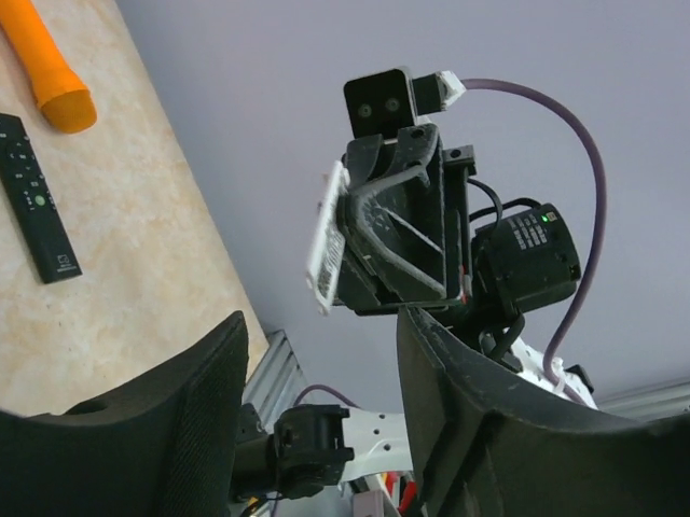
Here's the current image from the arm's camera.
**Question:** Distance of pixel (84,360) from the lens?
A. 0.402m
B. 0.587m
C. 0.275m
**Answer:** A.

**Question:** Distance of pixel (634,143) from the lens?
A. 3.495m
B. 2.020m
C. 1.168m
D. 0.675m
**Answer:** D.

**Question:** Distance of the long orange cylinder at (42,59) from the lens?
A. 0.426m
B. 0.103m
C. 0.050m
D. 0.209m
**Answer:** A.

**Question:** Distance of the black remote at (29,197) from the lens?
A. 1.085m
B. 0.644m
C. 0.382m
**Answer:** C.

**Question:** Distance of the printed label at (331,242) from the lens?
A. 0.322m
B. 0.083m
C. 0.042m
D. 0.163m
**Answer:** D.

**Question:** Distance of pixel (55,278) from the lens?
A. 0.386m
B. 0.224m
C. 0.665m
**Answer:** A.

